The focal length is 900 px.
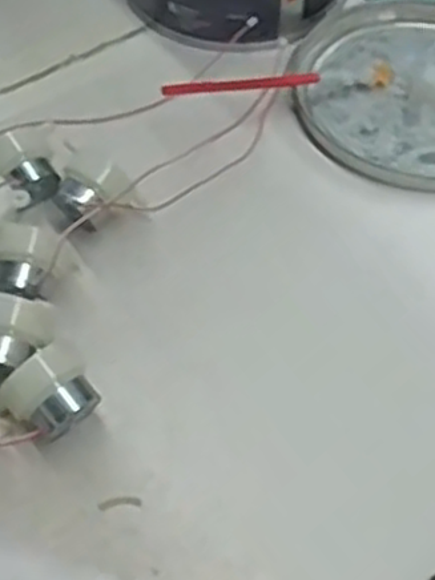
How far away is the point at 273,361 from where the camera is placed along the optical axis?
367mm

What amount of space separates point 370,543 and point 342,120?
0.209 meters

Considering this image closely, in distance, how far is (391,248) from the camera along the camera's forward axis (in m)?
0.399

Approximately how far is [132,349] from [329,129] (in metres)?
0.155

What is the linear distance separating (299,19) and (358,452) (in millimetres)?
240

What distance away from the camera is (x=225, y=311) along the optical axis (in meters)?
0.379

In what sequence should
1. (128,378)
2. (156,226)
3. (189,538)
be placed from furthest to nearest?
(156,226) → (128,378) → (189,538)

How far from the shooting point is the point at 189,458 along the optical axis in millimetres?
341

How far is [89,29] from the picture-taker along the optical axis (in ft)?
1.573

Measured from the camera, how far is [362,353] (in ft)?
1.217

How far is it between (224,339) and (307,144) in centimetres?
11.6

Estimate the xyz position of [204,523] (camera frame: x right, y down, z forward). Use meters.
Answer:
(-0.005, 0.082, 0.326)

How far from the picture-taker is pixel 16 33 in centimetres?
47.8

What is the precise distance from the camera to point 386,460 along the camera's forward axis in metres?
0.343

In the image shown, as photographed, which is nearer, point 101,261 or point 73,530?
point 73,530

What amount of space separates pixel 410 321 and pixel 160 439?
0.116m

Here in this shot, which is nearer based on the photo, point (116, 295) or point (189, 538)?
point (189, 538)

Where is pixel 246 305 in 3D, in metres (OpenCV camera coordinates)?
(0.012, 0.006, 0.381)

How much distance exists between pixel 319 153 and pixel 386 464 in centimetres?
15.6

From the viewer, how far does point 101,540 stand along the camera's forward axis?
0.323 meters

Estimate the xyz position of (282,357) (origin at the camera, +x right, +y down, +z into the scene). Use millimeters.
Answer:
(26, 27, 368)

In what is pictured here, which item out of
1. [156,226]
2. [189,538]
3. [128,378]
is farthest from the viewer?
[156,226]
